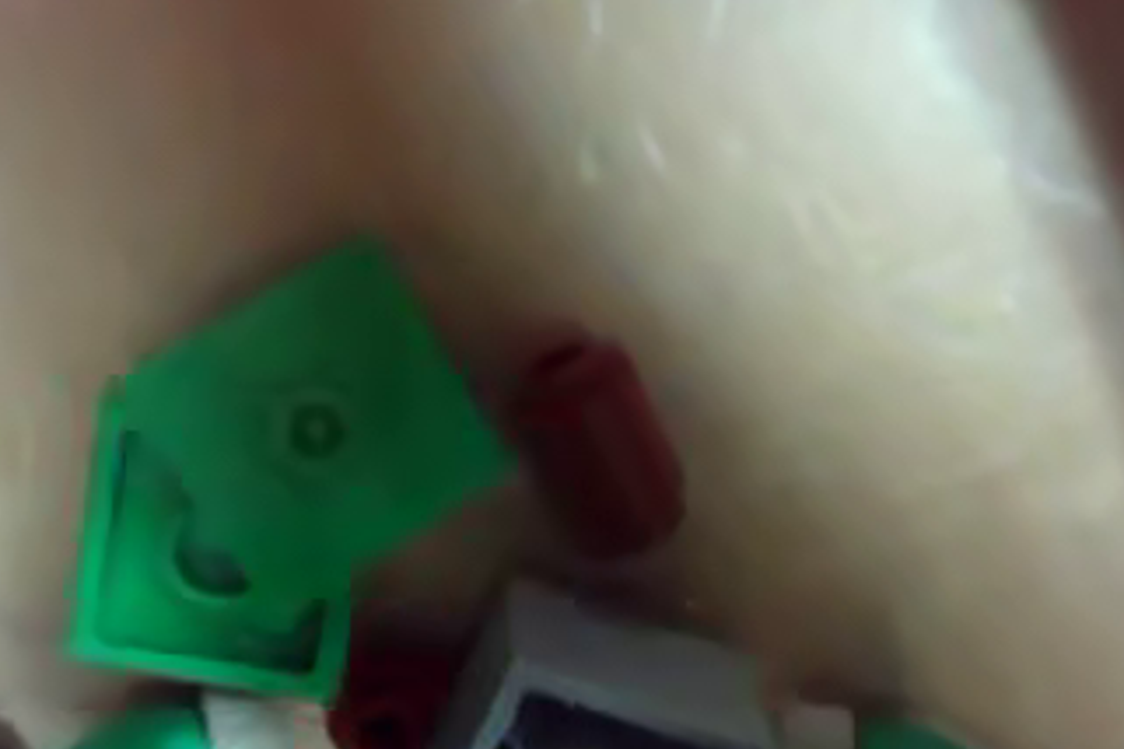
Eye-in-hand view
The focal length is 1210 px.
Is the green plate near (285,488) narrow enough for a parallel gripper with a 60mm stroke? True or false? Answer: true
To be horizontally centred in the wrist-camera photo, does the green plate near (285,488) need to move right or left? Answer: right
